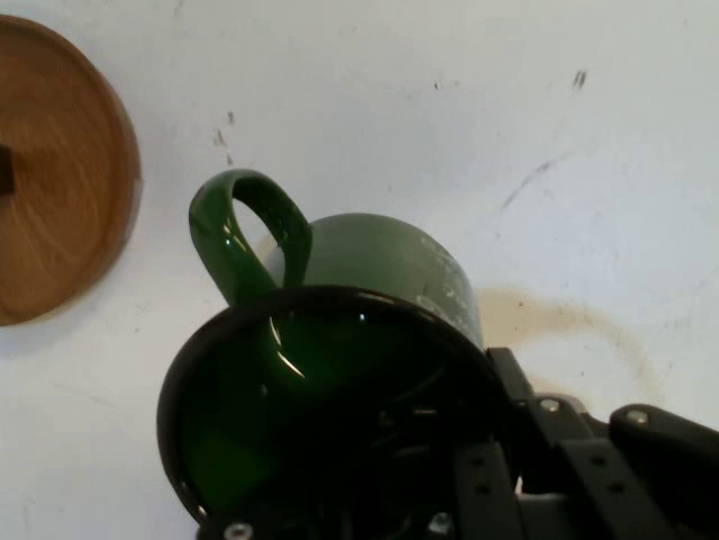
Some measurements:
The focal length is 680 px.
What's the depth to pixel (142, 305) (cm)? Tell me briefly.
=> Depth: 33.6 cm.
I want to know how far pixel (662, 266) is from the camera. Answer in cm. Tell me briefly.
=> I'd say 29.9 cm.
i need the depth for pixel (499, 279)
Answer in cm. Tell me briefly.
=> 30.9 cm, roughly.
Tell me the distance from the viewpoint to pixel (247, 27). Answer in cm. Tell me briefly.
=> 32.9 cm.
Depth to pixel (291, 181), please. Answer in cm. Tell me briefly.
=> Roughly 32.5 cm.
